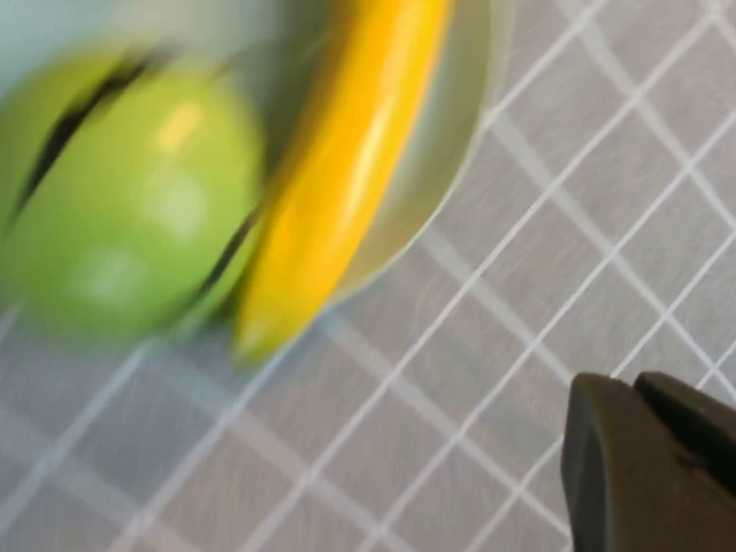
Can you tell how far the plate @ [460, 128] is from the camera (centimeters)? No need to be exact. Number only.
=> 26
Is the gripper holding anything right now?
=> No, nothing visible
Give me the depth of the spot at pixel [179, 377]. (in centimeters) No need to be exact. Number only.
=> 26
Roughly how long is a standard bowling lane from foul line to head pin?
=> About 18 metres (60 feet)
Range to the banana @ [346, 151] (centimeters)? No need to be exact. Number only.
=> 21
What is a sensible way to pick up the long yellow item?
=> Gently, gripping across its middle
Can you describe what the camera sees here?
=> A round green item with dark markings and a long yellow item sit together in a pale, rounded dish at the upper left. The dish rests on a grey-brown surface crossed by white lines, and a dark gripper part shows at the lower right. The picture is blurry, especially on the left.
